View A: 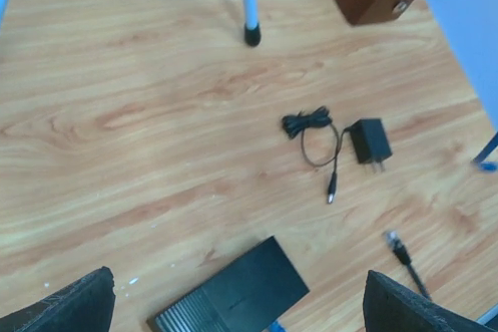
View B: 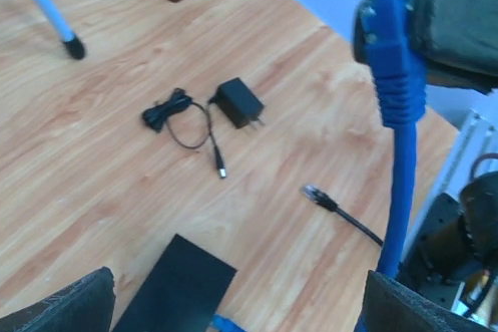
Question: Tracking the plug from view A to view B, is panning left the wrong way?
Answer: No.

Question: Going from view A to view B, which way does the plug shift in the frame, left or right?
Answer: Left.

